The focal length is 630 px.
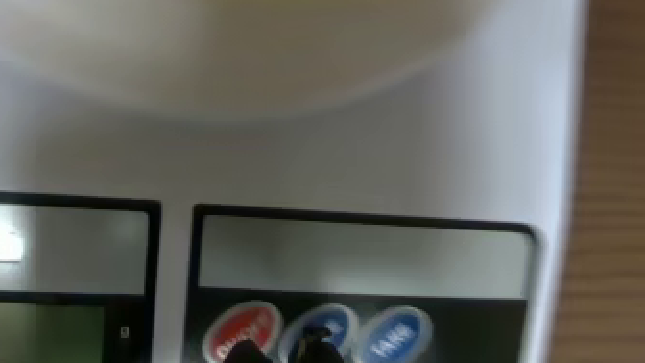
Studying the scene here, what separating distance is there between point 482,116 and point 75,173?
0.074 m

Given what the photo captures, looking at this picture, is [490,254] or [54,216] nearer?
[54,216]

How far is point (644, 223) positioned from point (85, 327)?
130 millimetres

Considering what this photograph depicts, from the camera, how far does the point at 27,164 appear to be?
10.0 cm

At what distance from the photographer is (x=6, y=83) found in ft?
0.321

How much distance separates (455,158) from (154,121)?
5.6cm

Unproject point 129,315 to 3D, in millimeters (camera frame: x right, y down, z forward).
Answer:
(-34, 24, 109)

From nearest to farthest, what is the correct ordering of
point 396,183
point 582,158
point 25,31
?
point 25,31
point 396,183
point 582,158

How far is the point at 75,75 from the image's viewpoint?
3.85 inches

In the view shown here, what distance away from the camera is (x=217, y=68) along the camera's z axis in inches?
3.99

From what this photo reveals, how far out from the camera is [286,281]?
0.376 feet

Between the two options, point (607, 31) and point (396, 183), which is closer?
point (396, 183)

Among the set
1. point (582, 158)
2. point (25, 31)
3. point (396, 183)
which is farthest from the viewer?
point (582, 158)

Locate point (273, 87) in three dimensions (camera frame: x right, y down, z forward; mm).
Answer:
(-8, -16, 105)

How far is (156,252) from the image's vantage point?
108 millimetres

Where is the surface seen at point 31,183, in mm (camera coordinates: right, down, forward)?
(-48, 0, 101)

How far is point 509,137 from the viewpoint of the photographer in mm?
122

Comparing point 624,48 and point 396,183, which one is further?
point 624,48

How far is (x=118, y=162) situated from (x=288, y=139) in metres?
0.030

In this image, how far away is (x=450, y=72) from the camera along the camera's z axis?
116mm

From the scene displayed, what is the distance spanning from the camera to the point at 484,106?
4.70 inches

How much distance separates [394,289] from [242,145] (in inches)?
1.57

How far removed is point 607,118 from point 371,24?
0.077 m
